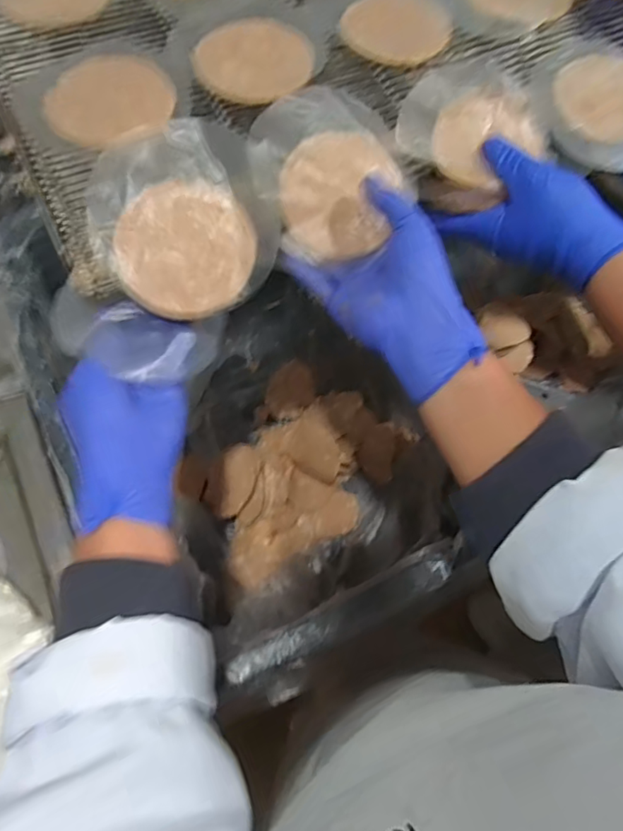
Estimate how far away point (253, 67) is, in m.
0.418
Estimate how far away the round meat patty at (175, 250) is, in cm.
36.0
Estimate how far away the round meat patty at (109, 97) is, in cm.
39.9
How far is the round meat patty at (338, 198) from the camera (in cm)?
38.3
